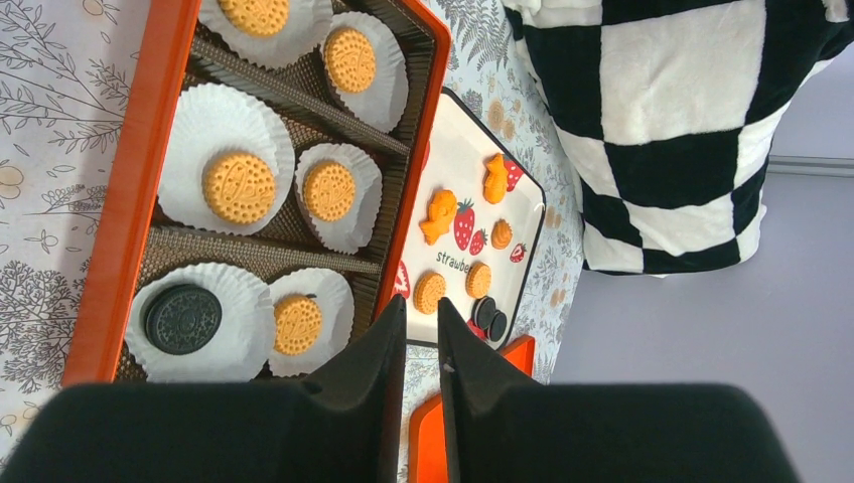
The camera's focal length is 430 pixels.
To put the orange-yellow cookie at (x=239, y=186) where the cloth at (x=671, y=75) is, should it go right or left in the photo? Right
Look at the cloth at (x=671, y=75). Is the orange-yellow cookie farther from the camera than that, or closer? Closer
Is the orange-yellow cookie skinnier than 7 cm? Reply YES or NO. YES
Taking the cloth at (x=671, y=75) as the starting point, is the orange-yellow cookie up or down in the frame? Down
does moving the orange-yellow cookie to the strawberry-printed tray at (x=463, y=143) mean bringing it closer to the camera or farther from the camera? Farther
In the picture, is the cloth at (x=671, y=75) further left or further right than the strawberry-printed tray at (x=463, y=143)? Right
